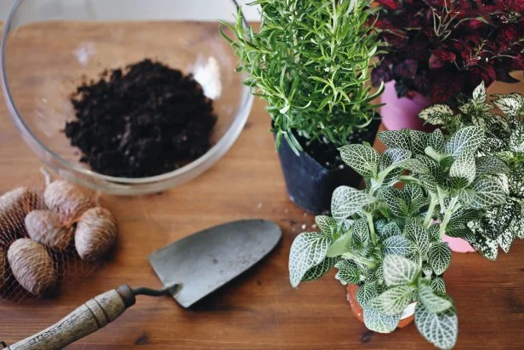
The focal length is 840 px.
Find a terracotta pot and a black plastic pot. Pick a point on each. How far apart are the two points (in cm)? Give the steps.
Terracotta pot: pixel (361, 312), depth ≈ 76.4 cm
Black plastic pot: pixel (316, 177), depth ≈ 79.3 cm
Gap across the image ≈ 12.9 cm
Depth gap = 79.3 - 76.4 = 2.9 cm
Straight-line distance = sqrt(gap across the image^2 + depth gap^2) = sqrt(12.9^2 + 2.9^2) = 13.2 cm
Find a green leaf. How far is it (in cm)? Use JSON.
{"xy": [306, 255], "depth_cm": 64.1}
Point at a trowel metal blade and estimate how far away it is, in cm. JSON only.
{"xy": [213, 257], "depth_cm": 80.1}
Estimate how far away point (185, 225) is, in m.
0.840
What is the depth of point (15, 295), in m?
0.782
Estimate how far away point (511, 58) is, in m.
0.789
